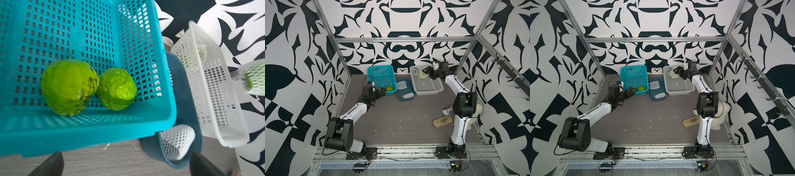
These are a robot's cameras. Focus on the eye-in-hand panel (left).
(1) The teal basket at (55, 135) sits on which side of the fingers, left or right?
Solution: left
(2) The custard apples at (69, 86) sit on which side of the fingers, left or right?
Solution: left
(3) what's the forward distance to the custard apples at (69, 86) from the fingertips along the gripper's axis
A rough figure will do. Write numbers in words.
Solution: three inches
